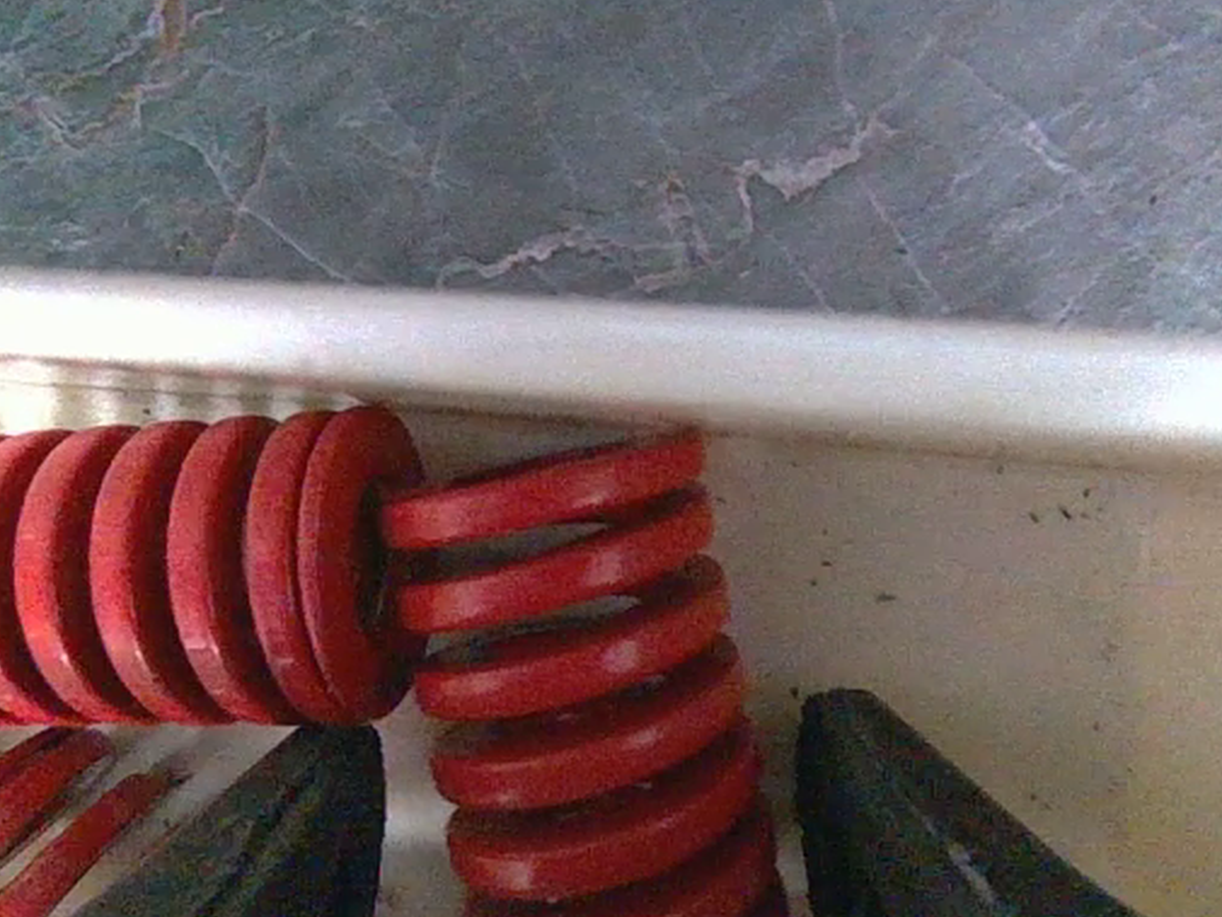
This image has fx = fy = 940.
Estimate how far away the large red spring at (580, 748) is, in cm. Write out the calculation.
True span ≈ 2.6 cm
Opposite edges: (434, 776), (743, 718)
Span in the image = √((743 - 434)² + (776 - 718)²) = 314 px
Distance = focal length × true span / span in the image = 940 × 2.6 / 314 = 7.8 cm
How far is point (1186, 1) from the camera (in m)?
0.091
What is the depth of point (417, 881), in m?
0.097
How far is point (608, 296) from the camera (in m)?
0.100
